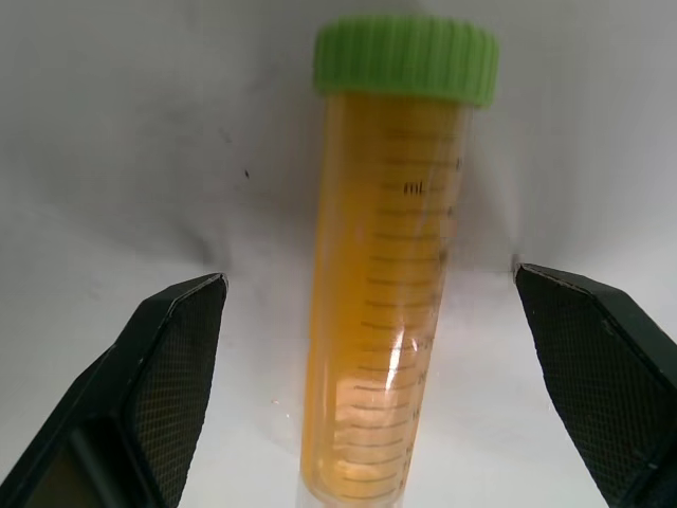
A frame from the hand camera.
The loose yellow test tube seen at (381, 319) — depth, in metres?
0.087 m
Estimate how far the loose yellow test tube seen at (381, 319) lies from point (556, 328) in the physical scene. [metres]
0.035 m
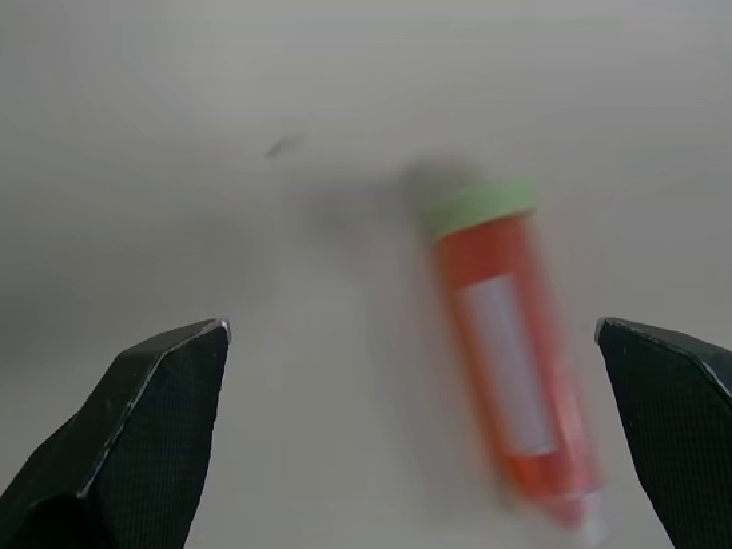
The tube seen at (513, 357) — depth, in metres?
0.168 m
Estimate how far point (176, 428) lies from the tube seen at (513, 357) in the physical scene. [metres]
0.120 m
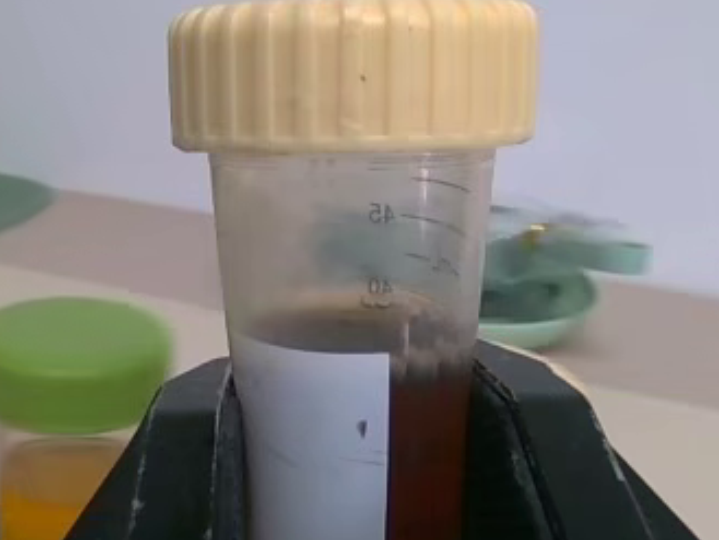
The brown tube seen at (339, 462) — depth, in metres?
0.078 m
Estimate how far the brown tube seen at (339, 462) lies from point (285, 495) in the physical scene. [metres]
0.007 m
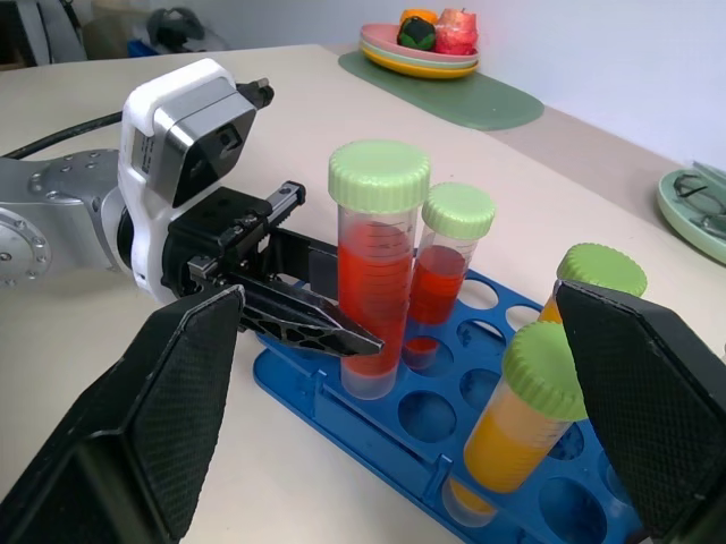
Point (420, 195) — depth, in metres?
0.150 m
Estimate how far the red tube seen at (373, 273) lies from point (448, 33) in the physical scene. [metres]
0.659 m
